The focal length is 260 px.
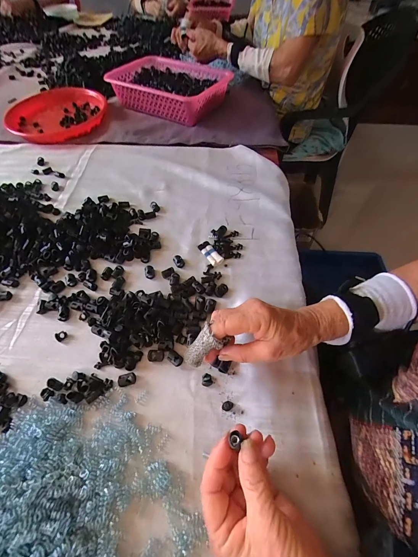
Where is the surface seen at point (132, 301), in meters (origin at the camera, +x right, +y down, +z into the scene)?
(-0.107, 0.033, 0.362)

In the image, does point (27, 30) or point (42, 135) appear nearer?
point (42, 135)

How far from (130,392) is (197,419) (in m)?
0.083

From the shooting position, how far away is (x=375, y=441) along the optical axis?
0.272 meters

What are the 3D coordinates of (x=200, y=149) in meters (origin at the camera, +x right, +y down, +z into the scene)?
(-0.019, -0.281, 0.562)

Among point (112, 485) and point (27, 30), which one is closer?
point (112, 485)

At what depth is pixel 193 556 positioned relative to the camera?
0.740 feet

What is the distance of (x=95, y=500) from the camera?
0.238 metres

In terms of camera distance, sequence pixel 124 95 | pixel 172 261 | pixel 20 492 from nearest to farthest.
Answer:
pixel 20 492 < pixel 172 261 < pixel 124 95

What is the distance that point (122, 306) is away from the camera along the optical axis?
35.1cm

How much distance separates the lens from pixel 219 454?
0.213m

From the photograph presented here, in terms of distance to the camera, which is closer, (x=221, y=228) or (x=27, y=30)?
(x=221, y=228)

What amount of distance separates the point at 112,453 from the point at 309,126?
75.7cm

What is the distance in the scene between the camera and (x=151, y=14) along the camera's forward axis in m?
0.986

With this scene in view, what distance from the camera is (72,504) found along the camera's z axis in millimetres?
236

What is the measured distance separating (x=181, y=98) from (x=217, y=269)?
399 millimetres

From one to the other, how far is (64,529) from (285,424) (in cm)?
22.1

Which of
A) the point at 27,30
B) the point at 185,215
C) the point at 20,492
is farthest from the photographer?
the point at 27,30

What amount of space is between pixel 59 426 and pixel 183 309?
0.187 m

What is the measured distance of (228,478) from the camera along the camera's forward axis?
0.228 m

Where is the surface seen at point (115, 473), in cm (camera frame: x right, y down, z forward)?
(-9.1, 19.1, 25.3)

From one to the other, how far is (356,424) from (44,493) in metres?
0.322

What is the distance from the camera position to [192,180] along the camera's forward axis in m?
0.511
